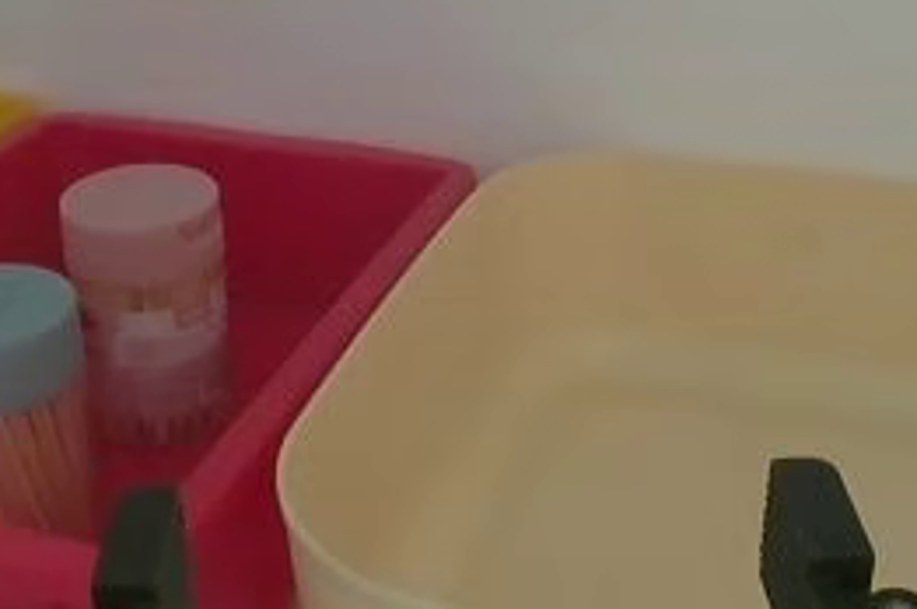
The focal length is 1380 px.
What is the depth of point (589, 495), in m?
0.42
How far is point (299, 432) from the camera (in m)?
0.32
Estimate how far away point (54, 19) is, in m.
0.53
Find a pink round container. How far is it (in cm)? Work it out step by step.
Location: (138, 222)
Edges: (136, 165), (161, 444)
Span in the image = √((161 - 136)² + (444 - 165)²) = 280 px
Physical span ≈ 8.9 cm
Distance from the camera = focal length × physical span / span in the image = 1380 × 8.9 / 280 = 43.9 cm
